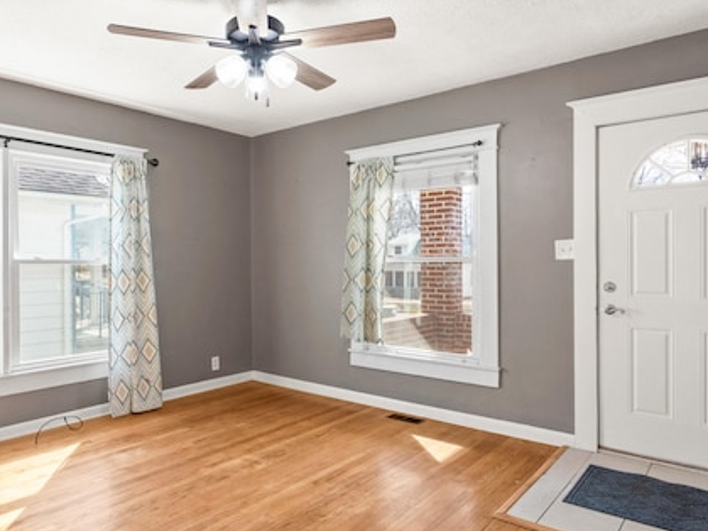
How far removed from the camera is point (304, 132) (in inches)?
200

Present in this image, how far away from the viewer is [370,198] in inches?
177

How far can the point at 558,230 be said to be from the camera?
147 inches

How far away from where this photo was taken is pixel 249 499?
276 cm

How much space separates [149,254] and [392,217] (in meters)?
2.08

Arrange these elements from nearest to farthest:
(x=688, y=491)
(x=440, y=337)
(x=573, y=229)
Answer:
1. (x=688, y=491)
2. (x=573, y=229)
3. (x=440, y=337)

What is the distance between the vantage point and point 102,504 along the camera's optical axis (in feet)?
8.64

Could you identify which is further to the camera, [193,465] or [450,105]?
[450,105]

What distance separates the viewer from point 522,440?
3800 millimetres

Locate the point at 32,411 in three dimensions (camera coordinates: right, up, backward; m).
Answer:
(-2.40, -1.09, -3.71)

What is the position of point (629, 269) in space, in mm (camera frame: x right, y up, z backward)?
(1714, -28, -3475)

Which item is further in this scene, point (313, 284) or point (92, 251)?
point (313, 284)

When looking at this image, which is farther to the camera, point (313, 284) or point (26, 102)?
point (313, 284)

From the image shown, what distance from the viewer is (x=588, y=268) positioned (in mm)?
3585

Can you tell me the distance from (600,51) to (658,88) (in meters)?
0.44

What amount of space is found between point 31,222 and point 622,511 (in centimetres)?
419

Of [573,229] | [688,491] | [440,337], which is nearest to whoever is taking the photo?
[688,491]

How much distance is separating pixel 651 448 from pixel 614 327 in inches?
30.2

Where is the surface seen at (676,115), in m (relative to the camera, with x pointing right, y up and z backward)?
(1.90, 0.89, -3.32)

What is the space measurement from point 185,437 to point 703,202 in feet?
11.9

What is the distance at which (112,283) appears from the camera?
4.09m

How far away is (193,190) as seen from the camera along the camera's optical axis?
16.0ft

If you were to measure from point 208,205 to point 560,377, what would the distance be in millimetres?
3387
